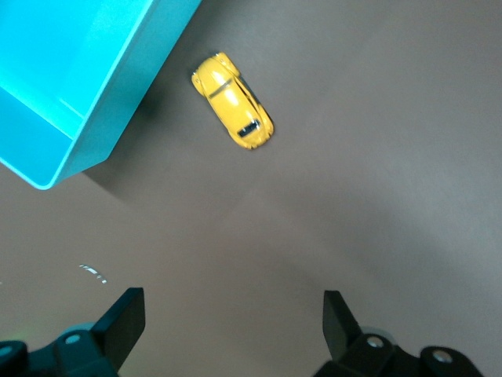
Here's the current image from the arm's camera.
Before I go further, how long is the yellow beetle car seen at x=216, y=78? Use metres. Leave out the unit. 0.105
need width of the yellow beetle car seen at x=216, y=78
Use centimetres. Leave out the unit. 4.2
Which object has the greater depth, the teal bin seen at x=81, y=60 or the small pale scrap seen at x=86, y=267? small pale scrap
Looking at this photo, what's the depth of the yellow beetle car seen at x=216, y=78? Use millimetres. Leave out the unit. 314
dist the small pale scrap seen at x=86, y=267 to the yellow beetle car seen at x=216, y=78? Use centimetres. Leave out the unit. 31.6
